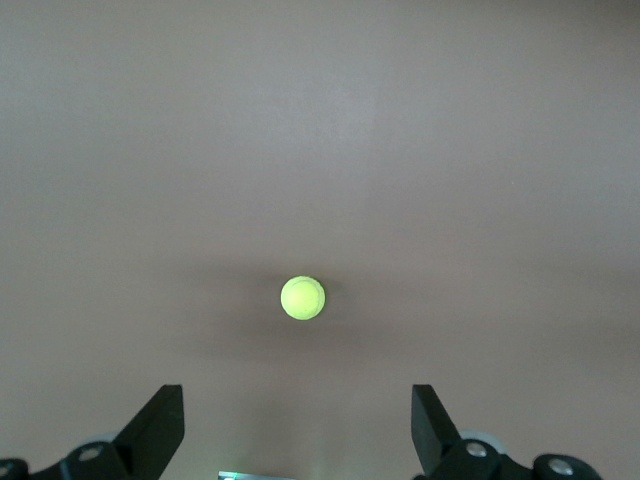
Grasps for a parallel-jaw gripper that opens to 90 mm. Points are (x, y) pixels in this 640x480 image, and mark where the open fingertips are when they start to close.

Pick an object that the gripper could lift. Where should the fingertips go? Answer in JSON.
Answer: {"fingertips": [[276, 290], [330, 299]]}

